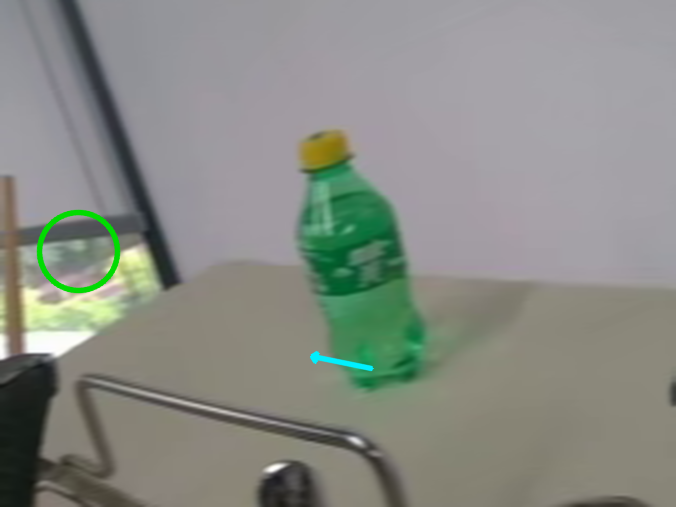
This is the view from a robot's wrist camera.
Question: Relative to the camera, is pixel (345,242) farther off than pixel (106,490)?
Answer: yes

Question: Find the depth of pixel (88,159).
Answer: Pixel (88,159) has a depth from the camera of 115.1 centimetres.

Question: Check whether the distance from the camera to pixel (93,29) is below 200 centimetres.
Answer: yes

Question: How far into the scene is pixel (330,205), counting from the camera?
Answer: The picture puts pixel (330,205) at a depth of 55.4 centimetres.

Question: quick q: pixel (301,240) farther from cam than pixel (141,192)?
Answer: no

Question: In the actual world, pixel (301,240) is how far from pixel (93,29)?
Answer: The real-world distance between pixel (301,240) and pixel (93,29) is approximately 59.5 centimetres.

